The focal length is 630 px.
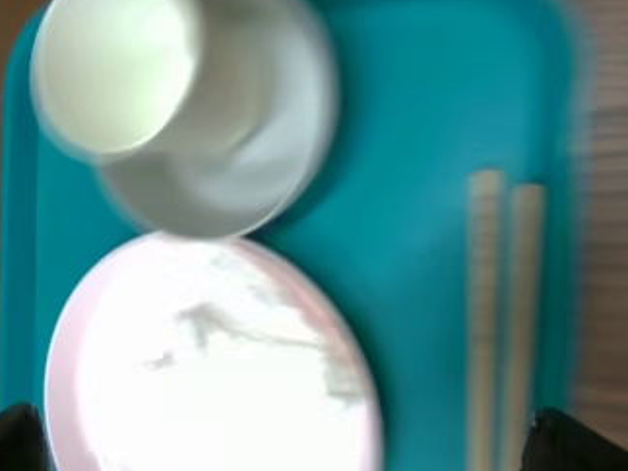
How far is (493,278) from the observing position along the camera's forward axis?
27.8 centimetres

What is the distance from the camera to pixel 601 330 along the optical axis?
0.874ft

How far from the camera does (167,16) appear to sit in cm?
22.6

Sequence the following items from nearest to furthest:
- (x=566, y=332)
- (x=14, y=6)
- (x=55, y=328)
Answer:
(x=566, y=332), (x=55, y=328), (x=14, y=6)

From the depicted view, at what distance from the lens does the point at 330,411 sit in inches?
11.90

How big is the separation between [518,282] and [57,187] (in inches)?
10.18

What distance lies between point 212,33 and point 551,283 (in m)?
0.172

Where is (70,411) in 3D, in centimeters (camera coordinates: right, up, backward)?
(-13.9, -10.0, -35.4)

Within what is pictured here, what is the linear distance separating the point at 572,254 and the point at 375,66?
0.120 metres

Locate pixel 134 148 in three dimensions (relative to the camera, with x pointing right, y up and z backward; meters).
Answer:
(-0.068, 0.033, -0.234)

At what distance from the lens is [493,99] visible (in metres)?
0.275

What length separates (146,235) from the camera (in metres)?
0.326

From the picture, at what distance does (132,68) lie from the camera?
23.8 cm

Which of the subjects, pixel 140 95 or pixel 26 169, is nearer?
pixel 140 95

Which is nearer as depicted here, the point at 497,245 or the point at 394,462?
the point at 497,245

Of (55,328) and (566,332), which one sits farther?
(55,328)

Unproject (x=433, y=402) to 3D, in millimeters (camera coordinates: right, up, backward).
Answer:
(53, -75, -291)

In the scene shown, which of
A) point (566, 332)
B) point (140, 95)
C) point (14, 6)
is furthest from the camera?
point (14, 6)

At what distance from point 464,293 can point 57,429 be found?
0.782 feet

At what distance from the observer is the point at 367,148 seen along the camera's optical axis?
0.296 m

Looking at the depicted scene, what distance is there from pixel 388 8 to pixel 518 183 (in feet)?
0.326

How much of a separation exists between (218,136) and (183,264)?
0.084m

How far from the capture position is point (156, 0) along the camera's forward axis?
0.227 metres
